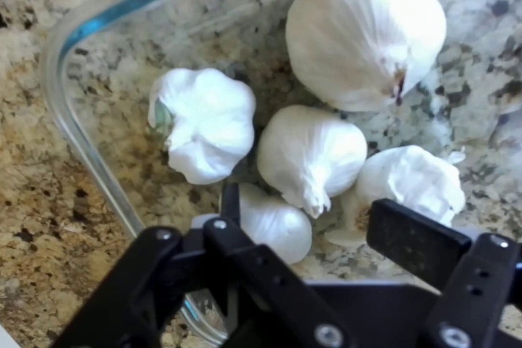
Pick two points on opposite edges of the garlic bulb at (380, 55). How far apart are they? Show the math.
Physical size: about 5.4 cm
Edges: (289, 55), (436, 55)
Size in pixels = 436 - 289 = 147 px
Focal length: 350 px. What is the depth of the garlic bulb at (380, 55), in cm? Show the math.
Distance = focal length * physical size / size in pixels = 350 * 5.4 / 147 = 12.9 cm
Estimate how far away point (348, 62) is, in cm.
12.5
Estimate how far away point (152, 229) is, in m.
0.115
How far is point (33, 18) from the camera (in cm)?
17.6
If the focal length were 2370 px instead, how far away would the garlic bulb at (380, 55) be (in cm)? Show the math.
Distance = focal length * physical size / size in pixels = 2370 * 5.4 / 147 = 87.1 cm
